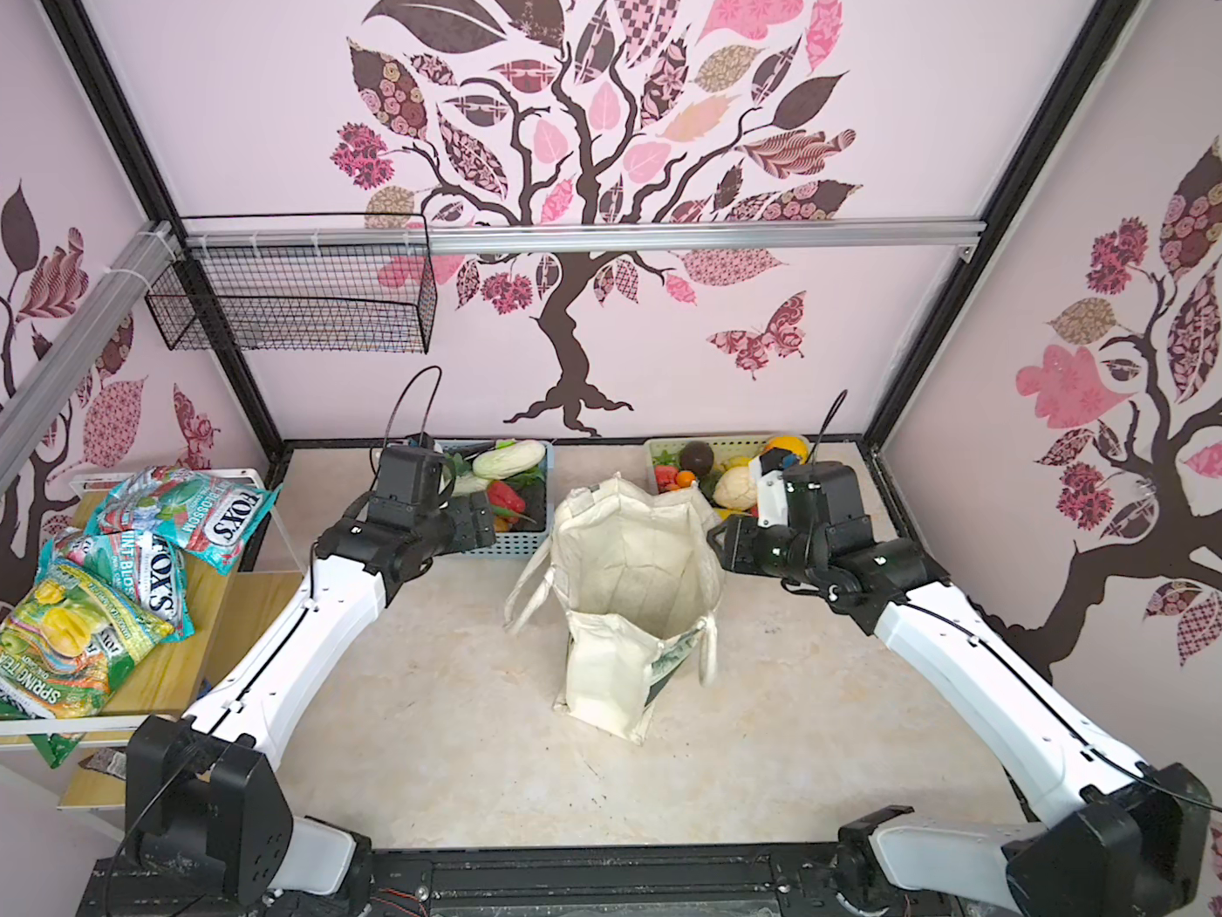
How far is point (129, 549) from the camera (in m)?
0.600
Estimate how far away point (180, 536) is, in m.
0.611
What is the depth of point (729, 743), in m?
0.883
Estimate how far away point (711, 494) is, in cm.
104.6
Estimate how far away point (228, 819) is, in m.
0.408
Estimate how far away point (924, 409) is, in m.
1.155
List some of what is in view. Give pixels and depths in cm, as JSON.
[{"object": "green yellow snack bag", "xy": [75, 631], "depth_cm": 55.0}, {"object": "red bell pepper", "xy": [499, 492], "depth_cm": 106.3}, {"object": "pale green napa cabbage", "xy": [504, 460], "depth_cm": 107.1}]
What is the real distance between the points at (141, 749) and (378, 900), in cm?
45.6
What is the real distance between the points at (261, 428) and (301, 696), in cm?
83.8
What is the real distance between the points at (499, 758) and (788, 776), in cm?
39.0
